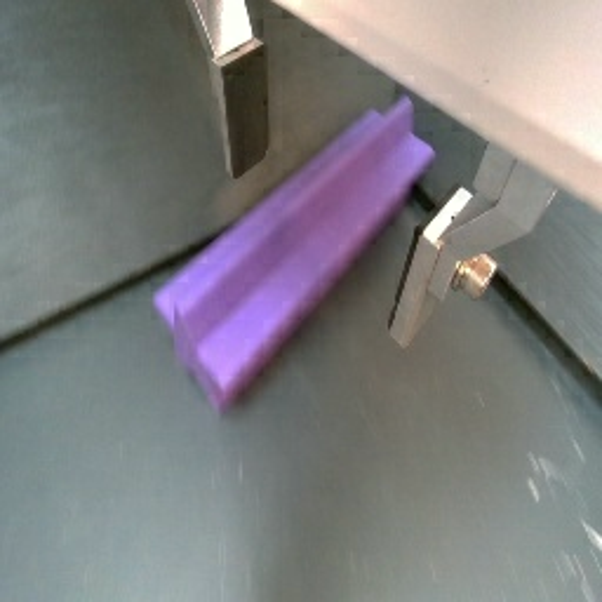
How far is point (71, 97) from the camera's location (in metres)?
0.156

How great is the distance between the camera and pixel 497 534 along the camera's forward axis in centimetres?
13.4

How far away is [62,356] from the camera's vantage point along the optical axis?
161mm

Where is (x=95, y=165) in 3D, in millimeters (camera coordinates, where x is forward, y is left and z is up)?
(162, 88, 46)

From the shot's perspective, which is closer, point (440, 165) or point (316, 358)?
point (316, 358)

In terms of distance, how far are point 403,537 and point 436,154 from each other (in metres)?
0.156

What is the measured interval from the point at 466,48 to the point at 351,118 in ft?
0.535

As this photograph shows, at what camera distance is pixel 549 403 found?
160 mm

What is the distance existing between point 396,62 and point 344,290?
11.8cm

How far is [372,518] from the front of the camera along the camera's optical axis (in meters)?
0.135

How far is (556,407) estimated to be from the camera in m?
0.159

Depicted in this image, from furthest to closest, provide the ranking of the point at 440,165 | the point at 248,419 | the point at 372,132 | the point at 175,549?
the point at 440,165, the point at 372,132, the point at 248,419, the point at 175,549

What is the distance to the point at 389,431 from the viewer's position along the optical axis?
151 mm

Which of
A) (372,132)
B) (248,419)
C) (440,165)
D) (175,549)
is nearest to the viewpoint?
(175,549)

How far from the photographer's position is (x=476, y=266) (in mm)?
103

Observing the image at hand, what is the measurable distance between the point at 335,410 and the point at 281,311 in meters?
0.040

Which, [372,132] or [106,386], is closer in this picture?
[106,386]

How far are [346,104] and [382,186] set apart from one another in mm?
56

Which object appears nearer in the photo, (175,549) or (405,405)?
(175,549)

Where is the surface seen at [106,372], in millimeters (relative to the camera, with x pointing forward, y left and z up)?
(158, 80, -22)

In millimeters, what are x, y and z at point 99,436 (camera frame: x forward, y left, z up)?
(145, 77, -39)

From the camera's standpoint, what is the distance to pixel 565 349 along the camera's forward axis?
0.560 ft

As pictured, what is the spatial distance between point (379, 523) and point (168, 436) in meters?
0.085
